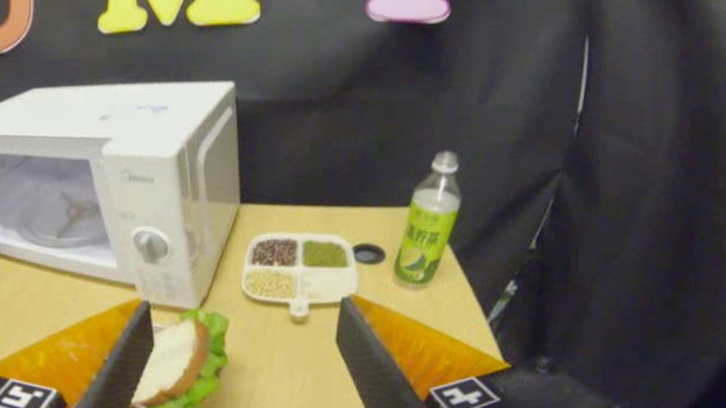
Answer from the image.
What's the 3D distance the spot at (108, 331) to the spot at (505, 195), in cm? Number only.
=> 88.8
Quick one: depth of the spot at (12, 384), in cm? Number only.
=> 5.0
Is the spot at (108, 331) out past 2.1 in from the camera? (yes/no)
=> yes
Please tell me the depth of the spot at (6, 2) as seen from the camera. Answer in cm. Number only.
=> 40.9
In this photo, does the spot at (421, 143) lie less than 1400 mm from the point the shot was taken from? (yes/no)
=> yes
